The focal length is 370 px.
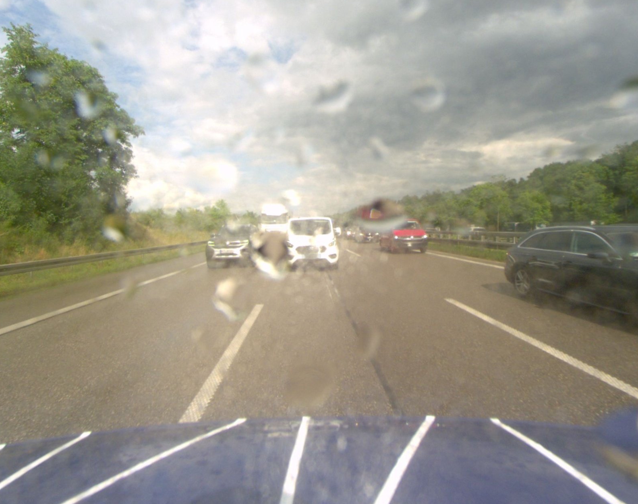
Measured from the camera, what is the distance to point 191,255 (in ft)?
82.4

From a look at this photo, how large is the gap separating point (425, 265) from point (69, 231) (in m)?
17.6

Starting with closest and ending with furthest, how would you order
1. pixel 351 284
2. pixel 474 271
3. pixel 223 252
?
pixel 351 284
pixel 474 271
pixel 223 252

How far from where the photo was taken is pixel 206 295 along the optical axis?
9.44m

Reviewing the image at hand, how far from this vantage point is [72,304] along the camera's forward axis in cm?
862

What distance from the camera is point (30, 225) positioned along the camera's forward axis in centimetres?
1682

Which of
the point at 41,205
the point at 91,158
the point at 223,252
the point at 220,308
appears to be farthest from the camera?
the point at 91,158

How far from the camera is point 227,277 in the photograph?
12744 millimetres

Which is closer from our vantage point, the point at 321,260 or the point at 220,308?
the point at 220,308

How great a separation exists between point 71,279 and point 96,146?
12233 millimetres

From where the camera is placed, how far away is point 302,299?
340 inches

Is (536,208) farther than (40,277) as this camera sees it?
Yes

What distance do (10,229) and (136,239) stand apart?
11.3 meters

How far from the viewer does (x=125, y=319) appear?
701cm

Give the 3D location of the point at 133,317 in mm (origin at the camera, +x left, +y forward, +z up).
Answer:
(3614, 7106, -1269)

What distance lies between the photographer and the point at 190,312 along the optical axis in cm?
752

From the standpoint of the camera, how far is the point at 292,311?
24.3 ft

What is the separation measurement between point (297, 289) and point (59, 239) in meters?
15.1

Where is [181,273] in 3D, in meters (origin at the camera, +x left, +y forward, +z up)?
(5.47, 14.43, -0.82)

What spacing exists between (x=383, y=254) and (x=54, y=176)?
1783 cm

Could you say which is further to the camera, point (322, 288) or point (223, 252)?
point (223, 252)

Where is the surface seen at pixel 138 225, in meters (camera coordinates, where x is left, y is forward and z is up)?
(16.82, 33.46, 2.54)

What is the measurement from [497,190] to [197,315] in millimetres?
84623
